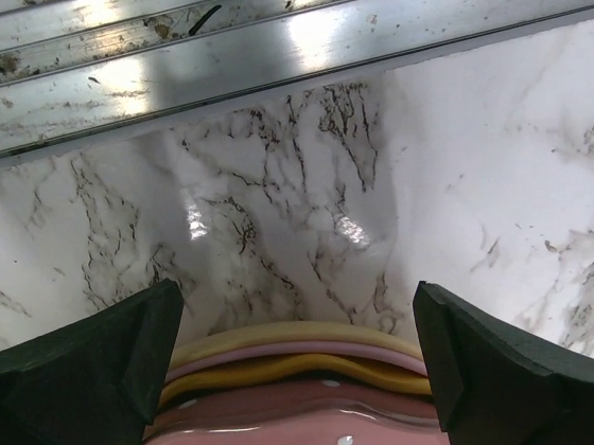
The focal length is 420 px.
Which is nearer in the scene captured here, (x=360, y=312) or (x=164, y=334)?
(x=164, y=334)

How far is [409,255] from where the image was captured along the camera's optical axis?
0.565ft

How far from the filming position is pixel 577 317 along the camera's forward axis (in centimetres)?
20.1

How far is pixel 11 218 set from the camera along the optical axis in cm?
14.8

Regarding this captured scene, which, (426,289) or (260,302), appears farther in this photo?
(260,302)

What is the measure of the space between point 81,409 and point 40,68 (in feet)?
0.37

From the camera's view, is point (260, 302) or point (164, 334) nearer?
point (164, 334)

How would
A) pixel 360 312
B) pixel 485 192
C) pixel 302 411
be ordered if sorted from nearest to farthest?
pixel 302 411
pixel 485 192
pixel 360 312

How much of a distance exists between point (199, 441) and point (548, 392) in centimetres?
11.1

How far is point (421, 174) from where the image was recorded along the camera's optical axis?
155 millimetres

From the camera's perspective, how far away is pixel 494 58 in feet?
0.45

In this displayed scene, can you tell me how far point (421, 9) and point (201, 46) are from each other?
0.249 ft

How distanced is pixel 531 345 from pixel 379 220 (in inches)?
3.33

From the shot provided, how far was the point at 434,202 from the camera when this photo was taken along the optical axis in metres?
0.16

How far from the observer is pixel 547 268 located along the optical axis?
0.18 metres

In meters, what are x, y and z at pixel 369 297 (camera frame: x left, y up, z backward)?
(-0.032, -0.033, -0.180)

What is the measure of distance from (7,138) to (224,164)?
7.7cm

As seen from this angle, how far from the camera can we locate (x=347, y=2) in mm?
139

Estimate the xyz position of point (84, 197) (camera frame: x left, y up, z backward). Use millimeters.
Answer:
(73, 9, -147)

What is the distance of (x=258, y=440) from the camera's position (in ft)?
0.46

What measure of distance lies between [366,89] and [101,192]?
0.318 ft

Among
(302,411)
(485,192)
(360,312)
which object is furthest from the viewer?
(360,312)

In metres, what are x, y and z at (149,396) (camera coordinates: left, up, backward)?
(0.044, -0.052, -0.123)
